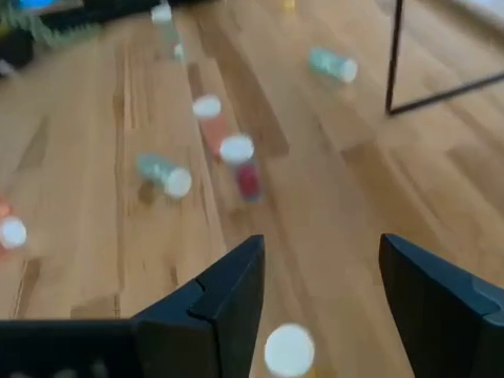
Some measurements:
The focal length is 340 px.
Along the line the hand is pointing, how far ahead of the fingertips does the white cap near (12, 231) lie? ~18.1 centimeters
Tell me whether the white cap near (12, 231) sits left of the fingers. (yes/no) yes
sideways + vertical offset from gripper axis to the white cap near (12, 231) left 27.3 centimeters / down 9.0 centimeters
